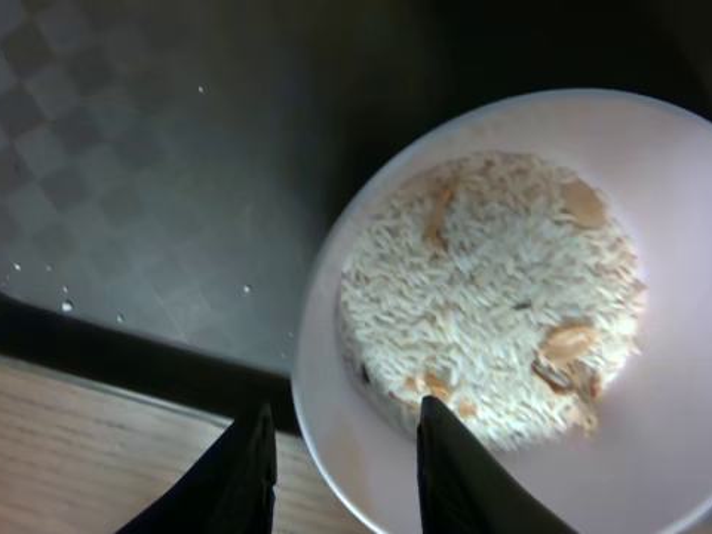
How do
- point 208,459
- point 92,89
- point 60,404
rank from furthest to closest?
point 60,404 > point 92,89 > point 208,459

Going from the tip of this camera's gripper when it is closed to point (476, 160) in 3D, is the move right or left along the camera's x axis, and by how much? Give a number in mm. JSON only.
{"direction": "right", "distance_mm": 38}

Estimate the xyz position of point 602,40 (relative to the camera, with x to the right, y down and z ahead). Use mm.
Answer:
(72, -66, 142)

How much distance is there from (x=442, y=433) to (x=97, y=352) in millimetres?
119

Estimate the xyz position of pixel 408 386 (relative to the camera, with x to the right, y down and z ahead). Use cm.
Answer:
(1.6, 3.7, 15.0)

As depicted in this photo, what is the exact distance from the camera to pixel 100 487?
0.163m

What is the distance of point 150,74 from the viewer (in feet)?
0.437

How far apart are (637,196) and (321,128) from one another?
0.090 meters

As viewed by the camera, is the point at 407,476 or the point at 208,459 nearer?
the point at 208,459

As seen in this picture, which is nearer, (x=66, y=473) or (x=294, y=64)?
(x=294, y=64)

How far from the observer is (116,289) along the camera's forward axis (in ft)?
0.481

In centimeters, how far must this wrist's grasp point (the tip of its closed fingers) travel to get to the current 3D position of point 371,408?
5.6

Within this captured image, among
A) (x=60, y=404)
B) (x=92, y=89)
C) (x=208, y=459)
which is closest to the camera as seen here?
(x=208, y=459)

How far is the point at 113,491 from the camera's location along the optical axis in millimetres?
164

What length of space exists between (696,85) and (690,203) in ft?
0.149

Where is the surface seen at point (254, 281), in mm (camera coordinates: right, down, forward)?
(-32, 4, 150)

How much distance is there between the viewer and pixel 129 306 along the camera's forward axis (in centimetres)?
14.8

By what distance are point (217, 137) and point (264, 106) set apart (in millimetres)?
17

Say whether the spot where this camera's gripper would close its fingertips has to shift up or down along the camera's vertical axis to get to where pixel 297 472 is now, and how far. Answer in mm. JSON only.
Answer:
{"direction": "down", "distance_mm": 37}

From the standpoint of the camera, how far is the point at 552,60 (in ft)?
0.466

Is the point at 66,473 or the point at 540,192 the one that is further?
the point at 66,473

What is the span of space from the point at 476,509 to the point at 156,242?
0.394ft

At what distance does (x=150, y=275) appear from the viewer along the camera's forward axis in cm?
14.7

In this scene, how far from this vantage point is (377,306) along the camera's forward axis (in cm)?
14.5

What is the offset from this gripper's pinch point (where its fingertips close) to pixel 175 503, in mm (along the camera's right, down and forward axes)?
(-19, -4, -34)

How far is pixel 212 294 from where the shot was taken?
0.491 ft

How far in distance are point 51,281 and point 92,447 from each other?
0.059 meters
